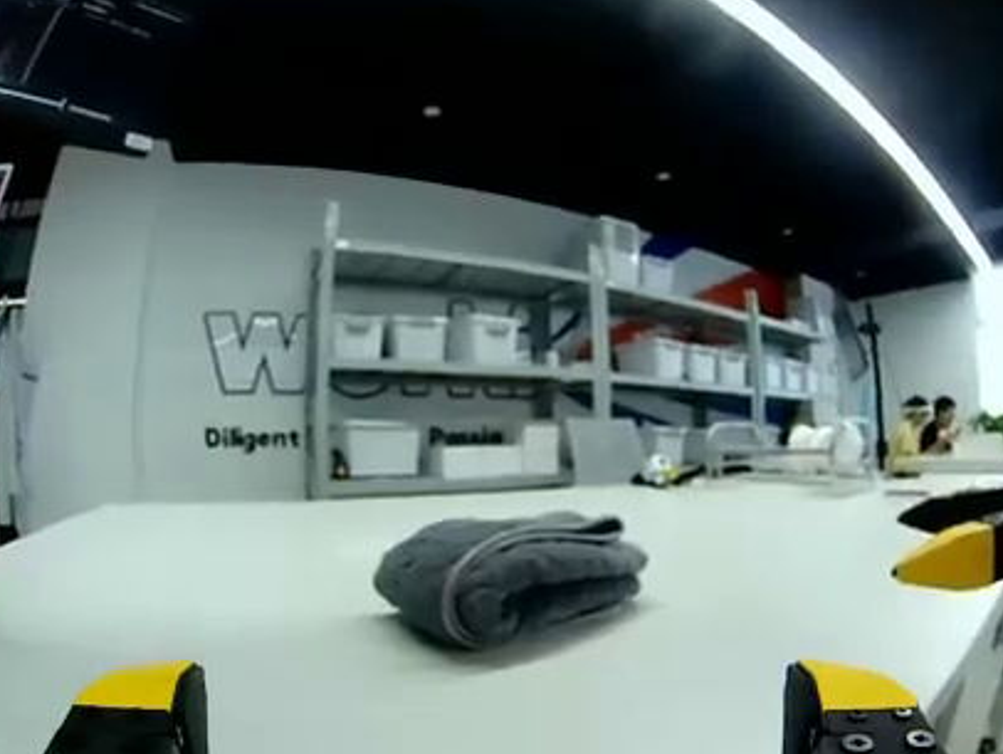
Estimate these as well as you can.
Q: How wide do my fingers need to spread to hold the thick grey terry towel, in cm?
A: Approx. 7.6 cm.
